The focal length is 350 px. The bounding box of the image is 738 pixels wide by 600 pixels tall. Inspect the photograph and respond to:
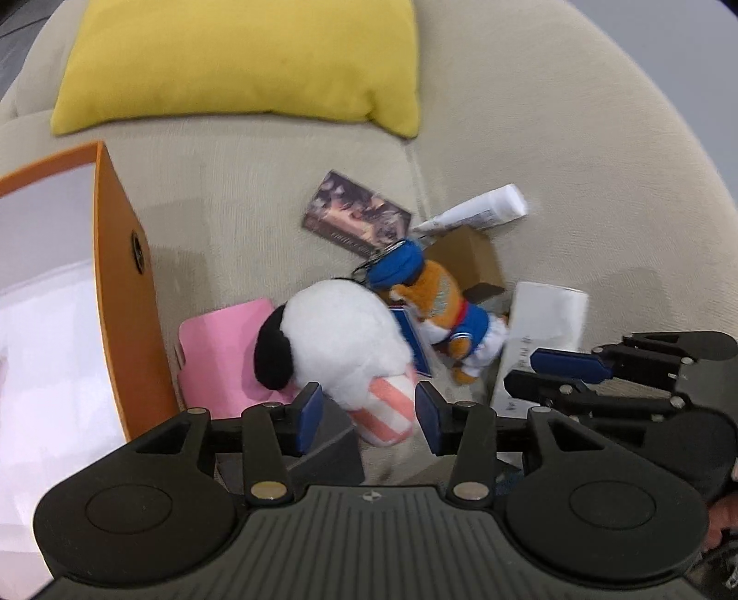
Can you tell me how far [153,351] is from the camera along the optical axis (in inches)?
6.49

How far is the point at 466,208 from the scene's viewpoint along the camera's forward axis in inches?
11.44

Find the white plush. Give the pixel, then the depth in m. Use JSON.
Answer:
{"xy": [340, 341], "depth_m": 0.178}

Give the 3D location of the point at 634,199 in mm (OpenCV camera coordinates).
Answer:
(212, -94, 219)

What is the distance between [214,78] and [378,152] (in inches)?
7.93

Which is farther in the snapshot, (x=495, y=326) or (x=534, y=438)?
(x=495, y=326)

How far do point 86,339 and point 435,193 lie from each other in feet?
1.204

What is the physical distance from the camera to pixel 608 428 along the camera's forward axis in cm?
12.1

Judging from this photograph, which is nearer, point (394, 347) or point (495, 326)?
point (394, 347)

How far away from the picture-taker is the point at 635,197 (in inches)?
8.61

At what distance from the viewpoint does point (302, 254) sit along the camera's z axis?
276mm

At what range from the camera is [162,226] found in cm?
23.1

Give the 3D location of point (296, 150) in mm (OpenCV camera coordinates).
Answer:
(-83, -161, 314)

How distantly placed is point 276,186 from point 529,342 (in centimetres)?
25.8

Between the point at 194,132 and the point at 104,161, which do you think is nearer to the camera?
the point at 104,161

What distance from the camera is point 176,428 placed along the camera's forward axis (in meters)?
0.081

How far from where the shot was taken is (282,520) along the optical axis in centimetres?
5.2

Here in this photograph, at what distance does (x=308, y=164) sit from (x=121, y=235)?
21.5 cm
